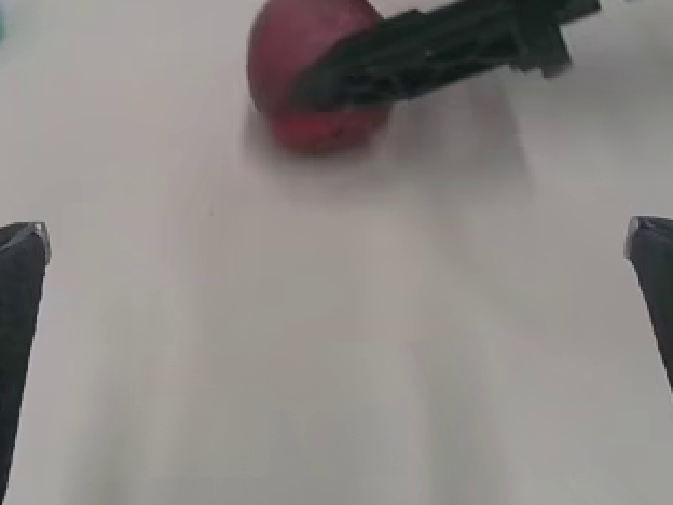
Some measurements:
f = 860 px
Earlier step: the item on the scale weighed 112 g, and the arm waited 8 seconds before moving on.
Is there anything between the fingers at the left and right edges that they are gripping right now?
No, they are holding nothing
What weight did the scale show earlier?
The scale showed 112 g.
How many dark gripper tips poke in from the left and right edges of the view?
Two
Depth to the spot at (139, 497), please. (Unit: cm) Roughly is fine. Digits only.
22
Estimate depth: the fruit at pixel (296, 31). (Unit: cm) Roughly is fine. Digits only.
28
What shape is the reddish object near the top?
Round
